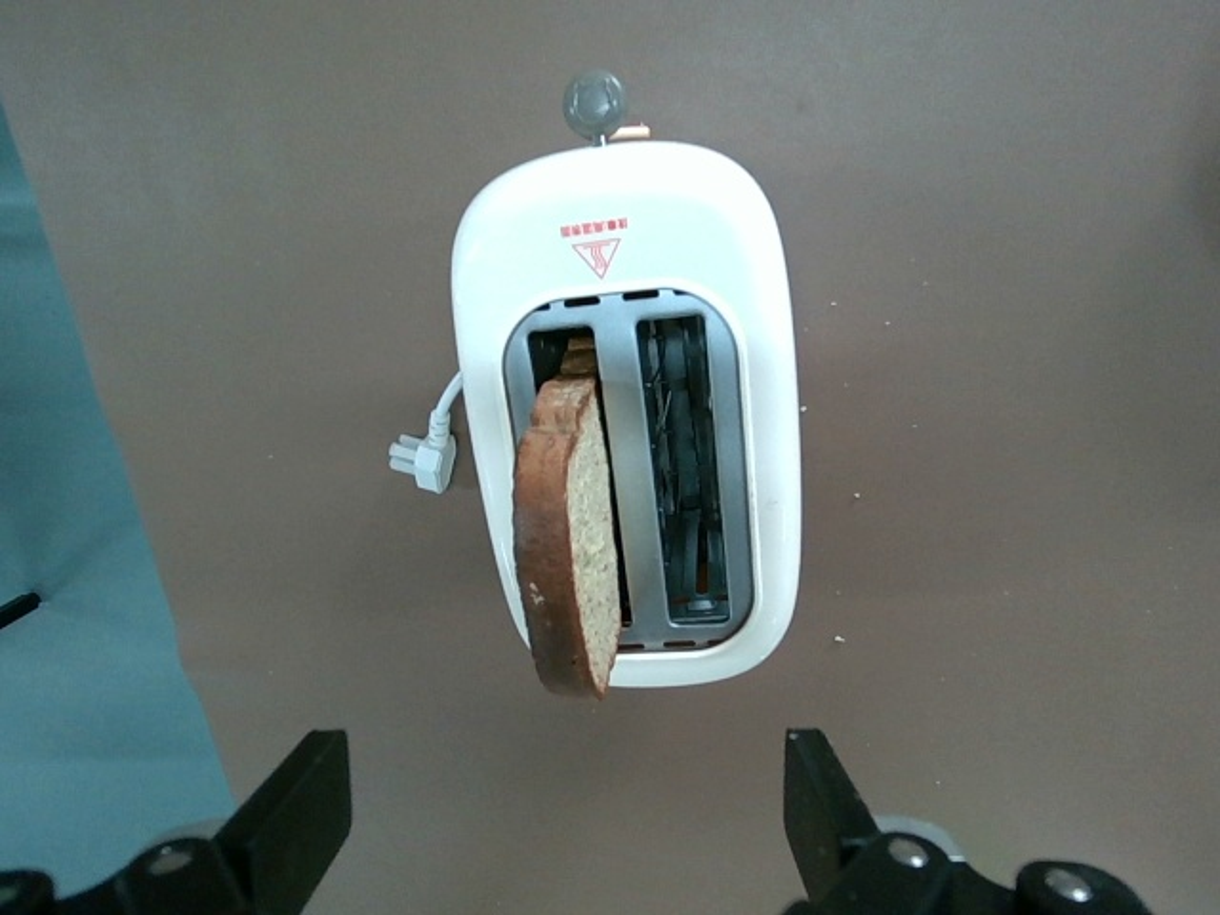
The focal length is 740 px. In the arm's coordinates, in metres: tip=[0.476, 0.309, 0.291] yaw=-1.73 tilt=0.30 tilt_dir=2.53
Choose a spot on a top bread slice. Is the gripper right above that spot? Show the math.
Top bread slice: at (565, 551)
Spot straight below the gripper: (637, 495)
Error right in the picture ≈ -0.014 m
Error up in the picture ≈ 0.012 m (measured in the arm's xy plane; from this camera angle, the point appears below the landing spot)
Picture right, in the arm's axes = (cos(yaw), sin(yaw)) = (cos(-1.73), sin(-1.73)) = (-0.159, -0.987)
Picture up, in the arm's axes = (-sin(yaw), cos(yaw)) = (0.987, -0.159)
Move = error right × picture right + error up × picture up = -0.014 × (-0.159, -0.987) + 0.012 × (0.987, -0.159) = (0.014, 0.012) m
New position = tip + move = (0.476, 0.309) + (0.014, 0.012) = (0.490, 0.321) m
Distance to move = √(0.014² + 0.012²) = 0.018 m
Lined up (within 0.02 m)? 0.018 < 0.02, so yes
